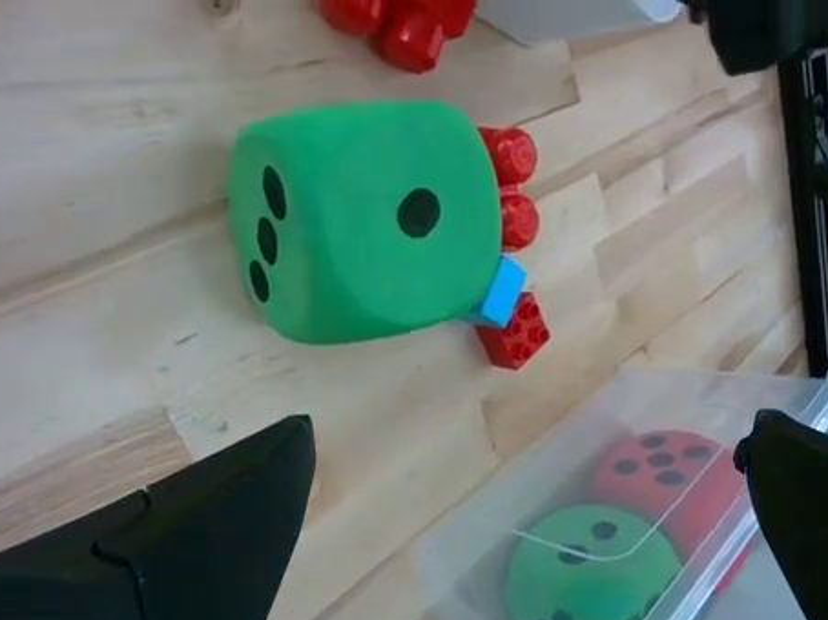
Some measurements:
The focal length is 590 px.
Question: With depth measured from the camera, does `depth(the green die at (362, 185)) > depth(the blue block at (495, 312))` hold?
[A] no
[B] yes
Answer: [A]

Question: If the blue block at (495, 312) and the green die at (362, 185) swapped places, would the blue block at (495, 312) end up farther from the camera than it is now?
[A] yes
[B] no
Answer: [B]

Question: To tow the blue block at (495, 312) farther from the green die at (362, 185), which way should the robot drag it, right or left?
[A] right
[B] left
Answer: [A]

